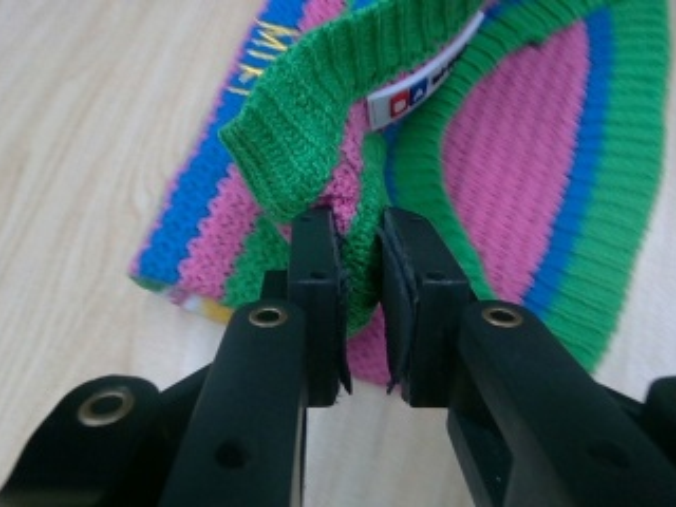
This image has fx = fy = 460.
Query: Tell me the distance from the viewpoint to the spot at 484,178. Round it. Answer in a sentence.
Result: The camera is 0.15 m from the spot at 484,178.
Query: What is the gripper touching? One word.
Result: Fabric
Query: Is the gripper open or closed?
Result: The gripper is mostly closed, with its fingers pinching in on the material between them.
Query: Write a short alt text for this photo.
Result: A black robotic gripper pinches a green, pink and blue striped knitted item on a pale wood-grain surface.
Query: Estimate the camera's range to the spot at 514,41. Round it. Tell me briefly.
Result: Approximately 0.17 m.
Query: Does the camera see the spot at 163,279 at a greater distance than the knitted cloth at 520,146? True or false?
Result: false
